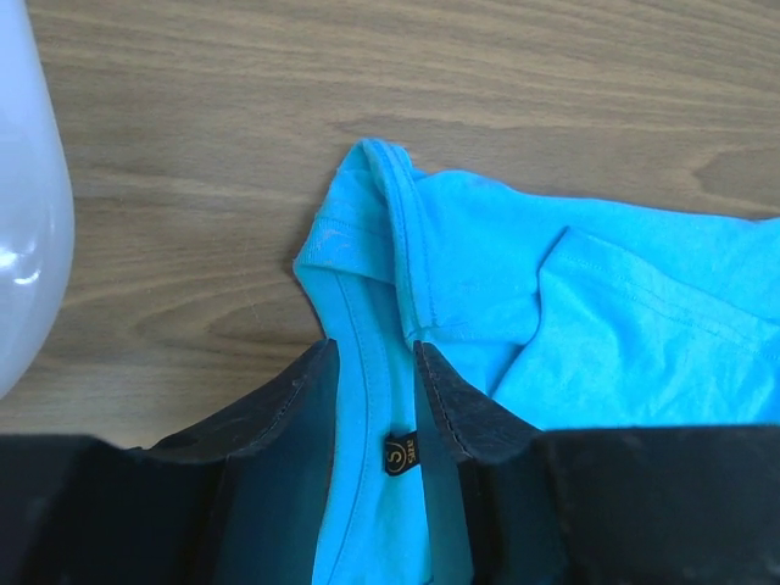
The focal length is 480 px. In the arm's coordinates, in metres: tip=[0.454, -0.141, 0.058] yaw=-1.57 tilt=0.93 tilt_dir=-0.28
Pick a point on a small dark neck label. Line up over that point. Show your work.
Small dark neck label: at (402, 456)
Going straight down, the gripper lands at: (348, 342)
Gap right in the picture: about 0.021 m
Gap up in the picture: about -0.046 m
Picture right, in the arm's axes = (cos(yaw), sin(yaw)) = (cos(-1.57), sin(-1.57)) = (0.001, -1.000)
Picture up, in the arm's axes = (-sin(yaw), cos(yaw)) = (1.000, 0.001)
Move = gap right * picture right + gap up * picture up = 0.021 * (0.001, -1.000) + (-0.046) * (1.000, 0.001) = (-0.046, -0.021) m
New position = tip + move = (0.454, -0.141) + (-0.046, -0.021) = (0.408, -0.162) m
Length of the move = sqrt((-0.046)^2 + (-0.021)^2) = 0.051 m
Lined up before moving (within 0.02 m)? 0.051 >= 0.02, so no
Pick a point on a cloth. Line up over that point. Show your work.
Cloth: at (589, 311)
Going straight down, the gripper lands at: (348, 342)
Gap right in the picture: about 0.108 m
Gap up in the picture: about 0.009 m
Picture right, in the arm's axes = (cos(yaw), sin(yaw)) = (cos(-1.57), sin(-1.57)) = (0.001, -1.000)
Picture up, in the arm's axes = (-sin(yaw), cos(yaw)) = (1.000, 0.001)
Move = gap right * picture right + gap up * picture up = 0.108 * (0.001, -1.000) + 0.009 * (1.000, 0.001) = (0.009, -0.108) m
New position = tip + move = (0.454, -0.141) + (0.009, -0.108) = (0.463, -0.249) m
Length of the move = sqrt(0.009^2 + (-0.108)^2) = 0.108 m
Lined up before moving (within 0.02 m)? 0.108 >= 0.02, so no
